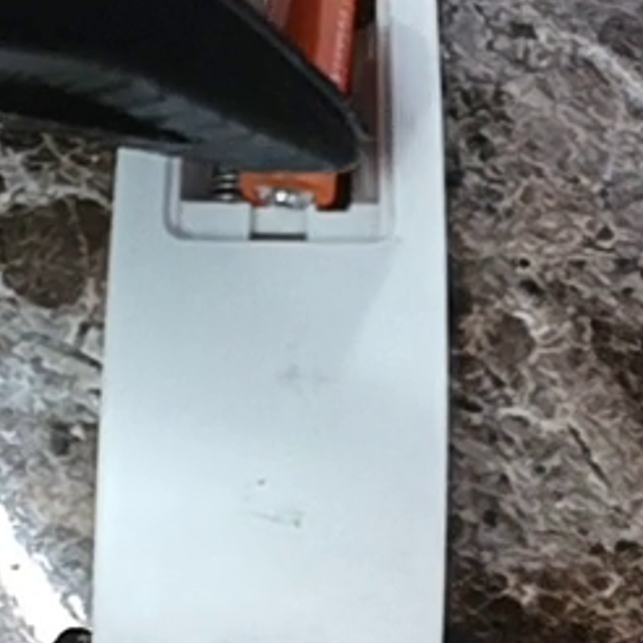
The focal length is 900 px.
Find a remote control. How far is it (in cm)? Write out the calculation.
Pixel: (273, 453)
Endpoints: (106, 317), (448, 324)
Size in the image = √((448 − 106)² + (324 − 317)²) = 342 px
Actual size ≈ 3.5 cm
Distance = focal length × actual size ÷ size in the image = 900 × 3.5 ÷ 342 = 9.2 cm
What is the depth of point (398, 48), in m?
0.099
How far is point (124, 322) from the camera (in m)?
0.091
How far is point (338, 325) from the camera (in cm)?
9.0
